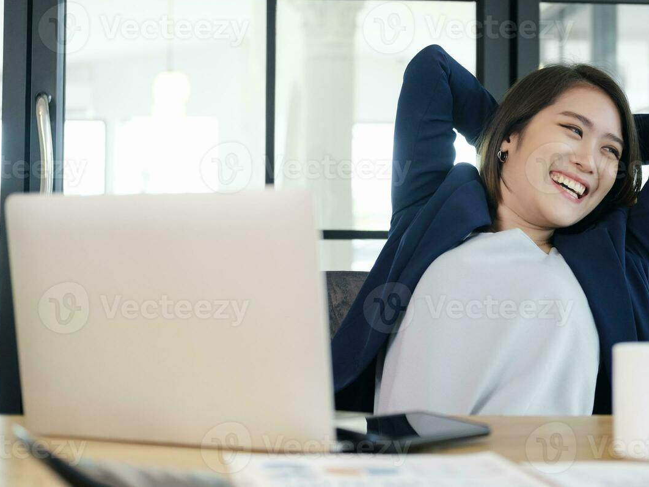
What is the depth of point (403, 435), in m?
0.747
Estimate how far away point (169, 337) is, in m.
0.686
